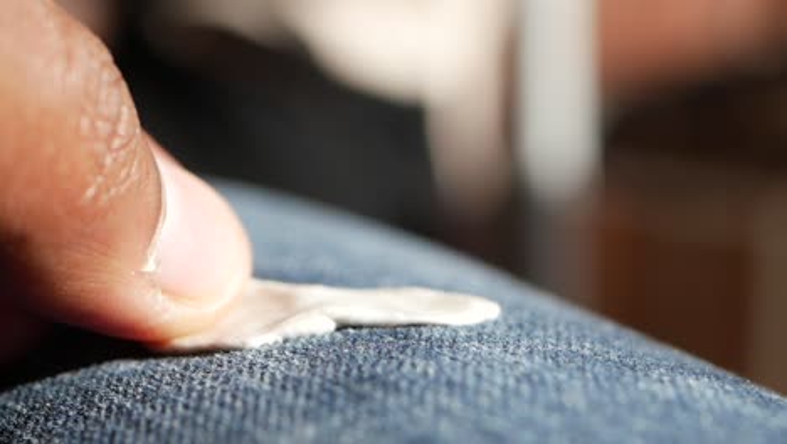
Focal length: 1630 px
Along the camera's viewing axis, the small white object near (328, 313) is 5.4 inches out.
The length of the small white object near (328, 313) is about 1.1 inches.
